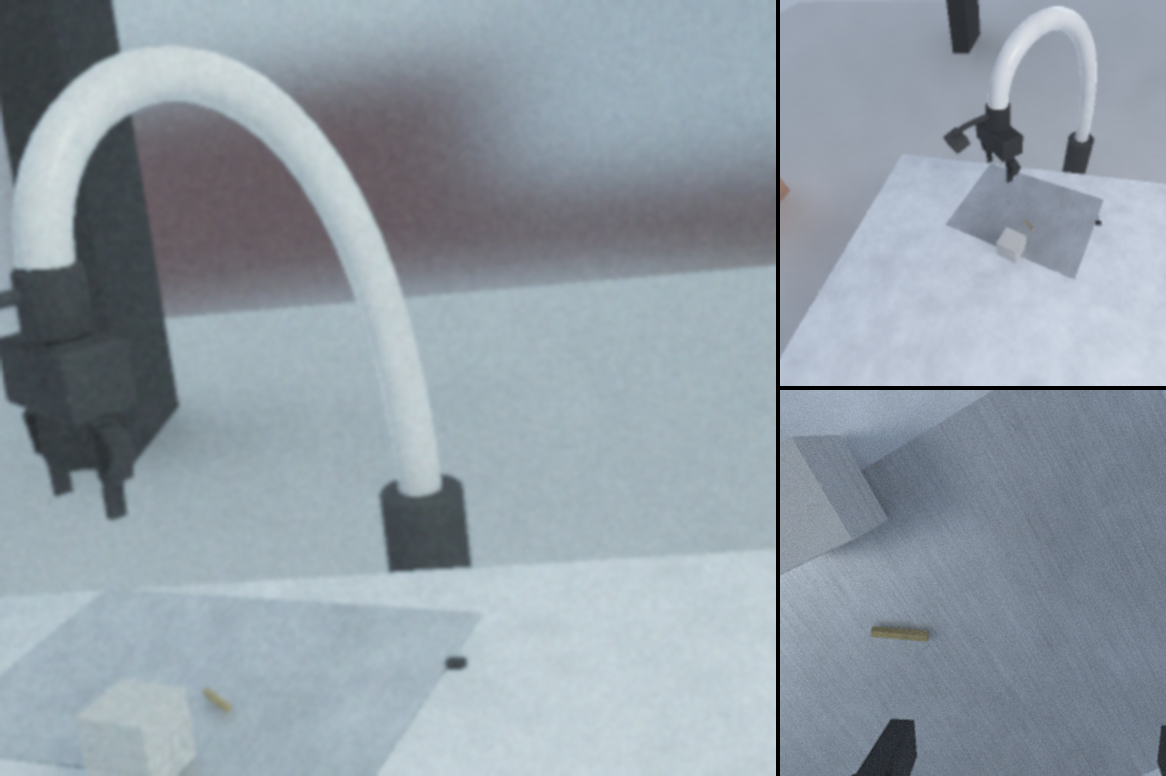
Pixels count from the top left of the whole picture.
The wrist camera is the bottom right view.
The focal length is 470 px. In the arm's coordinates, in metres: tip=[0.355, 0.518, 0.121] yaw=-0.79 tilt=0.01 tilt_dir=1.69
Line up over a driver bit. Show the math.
Driver bit: at (899, 633)
Going straight down, the gripper lands at: (1042, 590)
Offset right in the picture ≈ -0.097 m
Offset up in the picture ≈ -0.032 m
Picture right, in the arm's axes = (cos(yaw), sin(yaw)) = (cos(-0.79), sin(-0.79)) = (0.704, -0.710)
Picture up, in the arm's axes = (-sin(yaw), cos(yaw)) = (0.710, 0.704)
Move = offset right × picture right + offset up × picture up = -0.097 × (0.704, -0.710) + (-0.032) × (0.710, 0.704) = (-0.091, 0.046) m
New position = tip + move = (0.355, 0.518) + (-0.091, 0.046) = (0.264, 0.564) m
Distance to move = √((-0.091)² + 0.046²) = 0.102 m
Lined up already (within 0.02 m)? 0.102 ≥ 0.02, so no
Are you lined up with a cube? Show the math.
Cube: at (795, 503)
Going straight down, the gripper lands at: (1042, 590)
Offset right in the picture ≈ -0.128 m
Offset up in the picture ≈ 0.064 m
Picture right, in the arm's axes = (cos(yaw), sin(yaw)) = (cos(-0.79), sin(-0.79)) = (0.704, -0.710)
Picture up, in the arm's axes = (-sin(yaw), cos(yaw)) = (0.710, 0.704)
Move = offset right × picture right + offset up × picture up = -0.128 × (0.704, -0.710) + 0.064 × (0.710, 0.704) = (-0.045, 0.136) m
New position = tip + move = (0.355, 0.518) + (-0.045, 0.136) = (0.310, 0.654) m
Distance to move = √((-0.045)² + 0.136²) = 0.143 m
Lined up (within 0.02 m)? 0.143 ≥ 0.02, so no
